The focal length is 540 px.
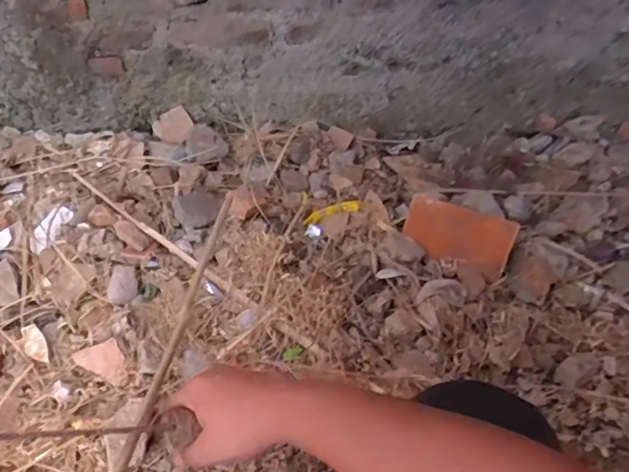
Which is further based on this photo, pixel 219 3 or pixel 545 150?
pixel 545 150

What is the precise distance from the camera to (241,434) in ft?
1.454

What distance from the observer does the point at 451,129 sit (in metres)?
1.389

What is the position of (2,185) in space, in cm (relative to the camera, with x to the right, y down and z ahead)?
(-66.6, -10.7, 113.3)

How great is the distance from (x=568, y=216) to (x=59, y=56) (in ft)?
3.771

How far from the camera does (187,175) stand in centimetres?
116.3

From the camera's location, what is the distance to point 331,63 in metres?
1.253

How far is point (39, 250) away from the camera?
102.0cm

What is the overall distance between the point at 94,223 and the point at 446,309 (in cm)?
68.4

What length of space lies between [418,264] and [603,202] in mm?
519

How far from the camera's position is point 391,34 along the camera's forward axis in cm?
122.1

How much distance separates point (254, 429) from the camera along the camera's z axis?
0.440 meters

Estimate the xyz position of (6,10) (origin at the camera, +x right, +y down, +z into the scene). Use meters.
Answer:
(-0.615, -0.449, 1.068)

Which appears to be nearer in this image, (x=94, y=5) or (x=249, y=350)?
(x=249, y=350)

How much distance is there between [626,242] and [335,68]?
73.2 cm

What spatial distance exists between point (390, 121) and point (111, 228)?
2.363 feet

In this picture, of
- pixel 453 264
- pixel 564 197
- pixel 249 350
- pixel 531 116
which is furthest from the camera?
pixel 531 116

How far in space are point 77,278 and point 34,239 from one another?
139 mm

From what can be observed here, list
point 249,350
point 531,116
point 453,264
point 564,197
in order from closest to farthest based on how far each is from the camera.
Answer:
point 249,350 → point 453,264 → point 564,197 → point 531,116

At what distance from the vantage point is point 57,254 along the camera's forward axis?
1.014m

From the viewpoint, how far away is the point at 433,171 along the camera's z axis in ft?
4.111

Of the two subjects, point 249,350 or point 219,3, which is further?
point 219,3

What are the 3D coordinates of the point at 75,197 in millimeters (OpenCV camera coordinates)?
(-491, -78, 1096)
